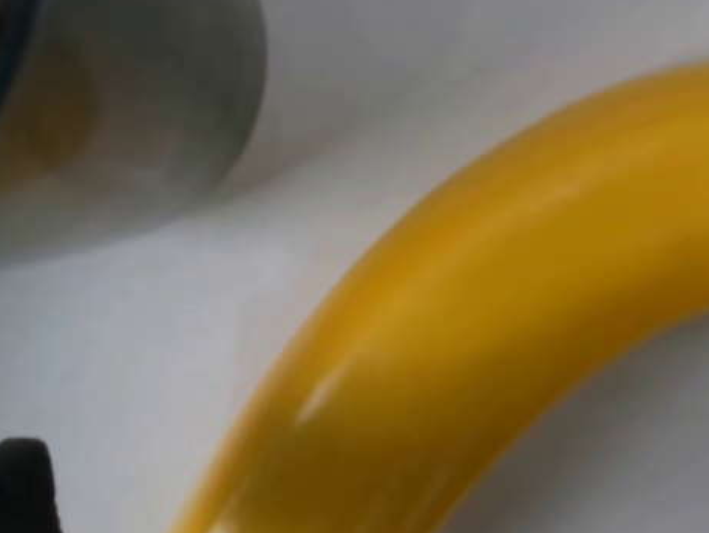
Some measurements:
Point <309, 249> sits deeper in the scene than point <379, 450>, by 33 mm.
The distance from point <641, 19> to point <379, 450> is 86 mm.
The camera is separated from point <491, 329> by 132 mm.
